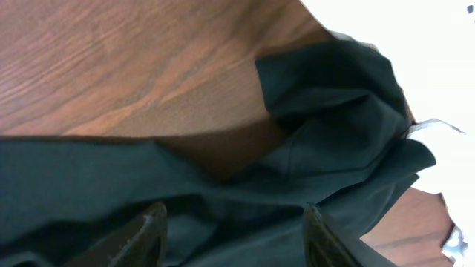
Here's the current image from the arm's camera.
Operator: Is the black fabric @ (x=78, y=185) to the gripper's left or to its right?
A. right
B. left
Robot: B
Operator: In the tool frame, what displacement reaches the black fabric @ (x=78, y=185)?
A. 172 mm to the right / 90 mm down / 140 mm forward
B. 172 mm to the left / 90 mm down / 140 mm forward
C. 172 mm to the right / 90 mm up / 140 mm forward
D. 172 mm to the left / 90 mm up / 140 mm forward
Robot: B
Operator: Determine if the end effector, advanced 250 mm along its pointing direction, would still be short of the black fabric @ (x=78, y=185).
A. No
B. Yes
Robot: A
